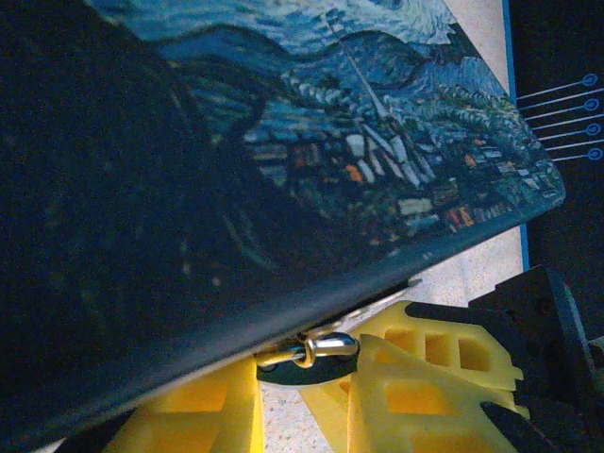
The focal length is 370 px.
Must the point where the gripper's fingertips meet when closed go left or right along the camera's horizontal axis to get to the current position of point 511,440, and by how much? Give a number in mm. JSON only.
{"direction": "right", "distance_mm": 29}

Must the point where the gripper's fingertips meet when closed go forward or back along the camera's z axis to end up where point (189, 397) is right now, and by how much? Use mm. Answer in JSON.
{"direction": "back", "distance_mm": 25}

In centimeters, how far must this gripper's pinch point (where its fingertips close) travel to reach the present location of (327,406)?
2.9

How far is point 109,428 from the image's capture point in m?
0.055

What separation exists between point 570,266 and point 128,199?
2.254 feet

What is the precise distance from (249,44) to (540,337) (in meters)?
0.134

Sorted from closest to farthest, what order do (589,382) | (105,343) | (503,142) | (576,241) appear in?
(105,343)
(503,142)
(589,382)
(576,241)

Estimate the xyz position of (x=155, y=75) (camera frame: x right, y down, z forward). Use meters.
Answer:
(-0.021, -0.022, 0.053)

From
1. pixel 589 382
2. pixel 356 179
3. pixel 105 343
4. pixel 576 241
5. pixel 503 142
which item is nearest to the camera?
pixel 105 343

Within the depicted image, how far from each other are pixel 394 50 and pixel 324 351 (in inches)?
2.80

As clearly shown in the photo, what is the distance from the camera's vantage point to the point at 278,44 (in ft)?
0.218

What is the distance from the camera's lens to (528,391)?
11.2cm

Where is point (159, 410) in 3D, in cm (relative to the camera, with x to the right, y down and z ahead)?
(-2.4, 3.1, 6.0)

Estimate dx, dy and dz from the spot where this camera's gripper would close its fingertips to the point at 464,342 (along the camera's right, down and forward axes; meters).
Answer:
(0.052, 0.004, 0.026)

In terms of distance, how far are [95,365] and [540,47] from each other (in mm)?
737

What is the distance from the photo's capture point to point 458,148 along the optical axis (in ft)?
0.273

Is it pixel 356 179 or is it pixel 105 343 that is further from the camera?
pixel 356 179

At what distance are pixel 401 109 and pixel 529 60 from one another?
66.7 centimetres

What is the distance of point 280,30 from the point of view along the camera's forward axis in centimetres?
6.8

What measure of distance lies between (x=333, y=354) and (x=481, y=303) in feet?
0.337

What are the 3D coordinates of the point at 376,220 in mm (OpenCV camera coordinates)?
(13, -1, 62)

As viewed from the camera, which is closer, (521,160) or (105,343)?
(105,343)

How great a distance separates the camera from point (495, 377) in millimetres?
110

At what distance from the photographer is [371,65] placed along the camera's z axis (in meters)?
0.078

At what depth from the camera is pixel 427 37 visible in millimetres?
96

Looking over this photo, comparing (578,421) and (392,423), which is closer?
(392,423)

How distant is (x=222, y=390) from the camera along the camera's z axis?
6.9 cm
